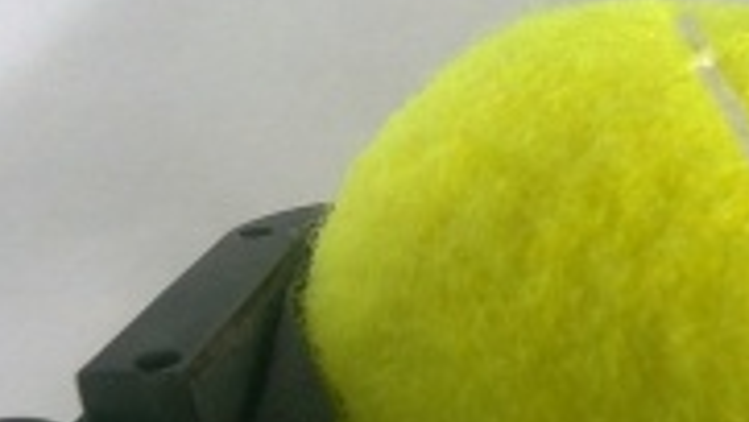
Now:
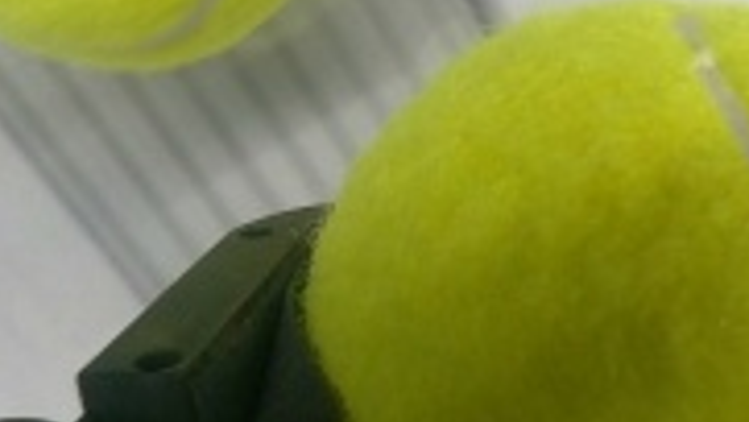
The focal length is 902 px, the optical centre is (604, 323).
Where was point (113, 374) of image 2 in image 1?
on the gripper
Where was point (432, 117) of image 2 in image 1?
moved
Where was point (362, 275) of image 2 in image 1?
moved
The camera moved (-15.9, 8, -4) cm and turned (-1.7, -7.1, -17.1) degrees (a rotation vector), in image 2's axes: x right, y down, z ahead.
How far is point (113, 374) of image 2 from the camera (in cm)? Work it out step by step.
In image 1: it moves with the camera, so can't triangulate
Depth ≈ 7.0 cm
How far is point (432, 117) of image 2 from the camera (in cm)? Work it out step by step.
In image 1: it moved, so can't triangulate
Depth ≈ 7.6 cm
